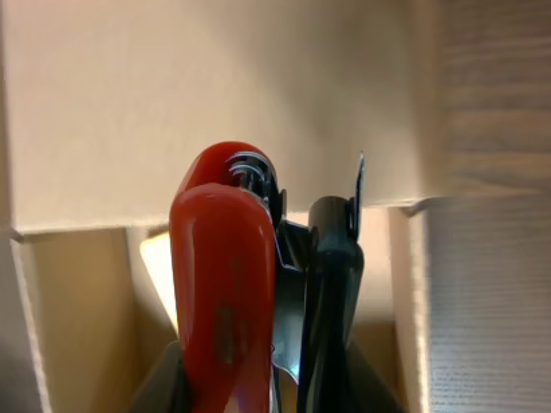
Depth to the point at <404, 136>, please.
A) 6.9 in B) 4.0 in
A) 6.9 in
Is the point at <219, 318> more in the foreground than the point at <110, 110>?
A) No B) Yes
B) Yes
So how far away from us is the point at <369, 22> in this picture?
A) 6.9 in B) 3.6 in C) 1.0 in D) 1.9 in
A) 6.9 in
Say how far the point at <219, 318> is from the point at <215, 356>.
0.3 in
How far from the camera would you say the point at <51, 97> is?
A) 7.8 in B) 14.8 in
A) 7.8 in
